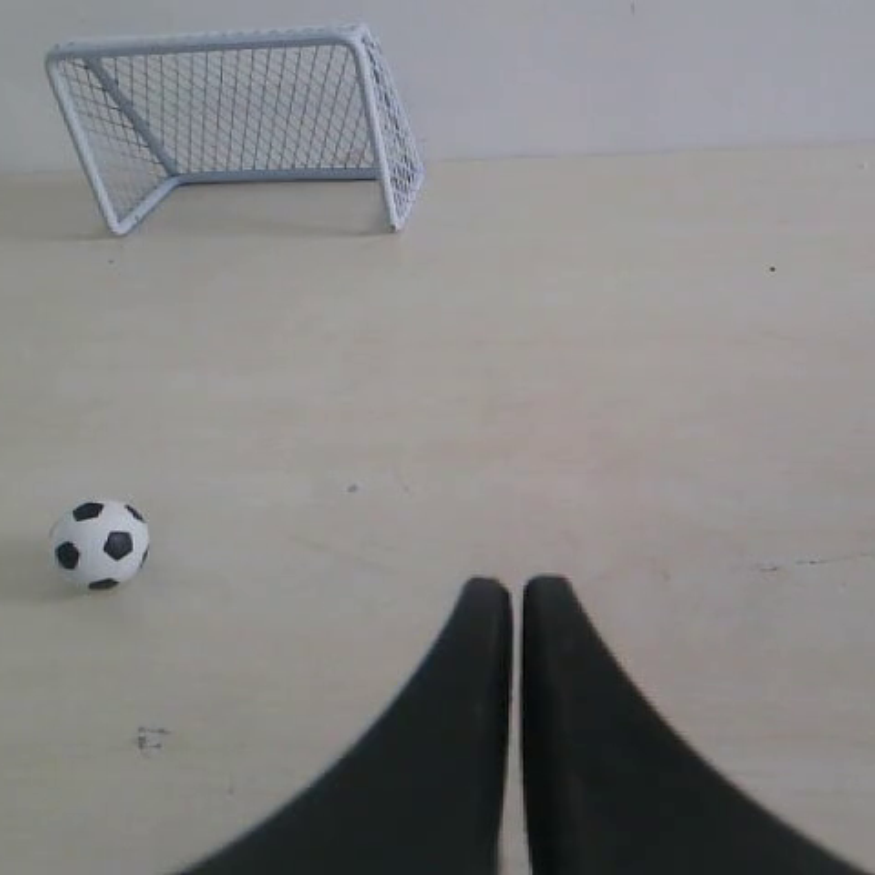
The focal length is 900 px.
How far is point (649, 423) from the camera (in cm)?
41.4
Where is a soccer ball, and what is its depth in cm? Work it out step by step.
Position in the image: (97, 538)
Opposite edges: (100, 500), (100, 589)
Span in pixels = 589 - 500 = 89 px
Real span ≈ 3.3 cm
Distance from the camera = focal length × real span / span in pixels = 900 × 3.3 / 89 = 33.4 cm
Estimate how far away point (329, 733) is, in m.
0.296
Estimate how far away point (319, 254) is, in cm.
58.6
